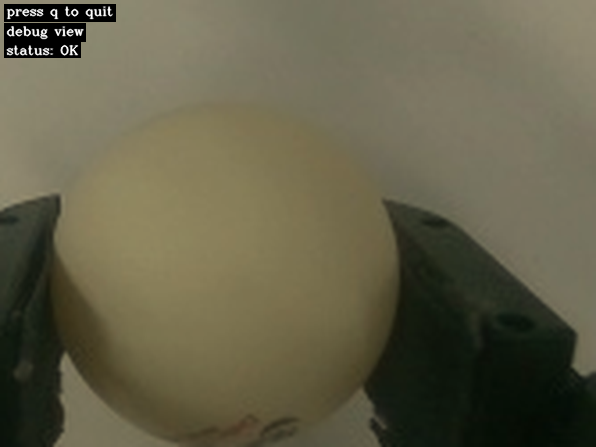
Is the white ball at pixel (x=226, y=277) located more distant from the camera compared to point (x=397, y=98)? Nope
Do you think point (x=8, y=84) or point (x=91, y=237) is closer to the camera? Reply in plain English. Should be point (x=91, y=237).
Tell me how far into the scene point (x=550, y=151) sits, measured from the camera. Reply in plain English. About 17.4 cm from the camera.
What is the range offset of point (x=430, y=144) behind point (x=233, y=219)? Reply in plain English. Depth difference is 8.7 cm.
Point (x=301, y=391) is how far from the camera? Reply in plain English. Approximately 8.4 cm.
